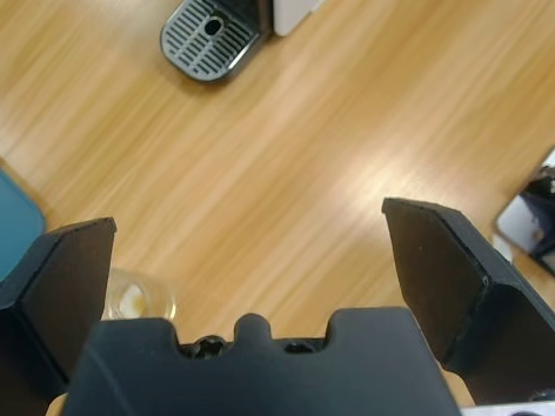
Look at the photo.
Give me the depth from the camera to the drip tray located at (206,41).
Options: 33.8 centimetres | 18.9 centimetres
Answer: 33.8 centimetres
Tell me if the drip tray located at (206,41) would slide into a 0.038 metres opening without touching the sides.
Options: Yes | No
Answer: No
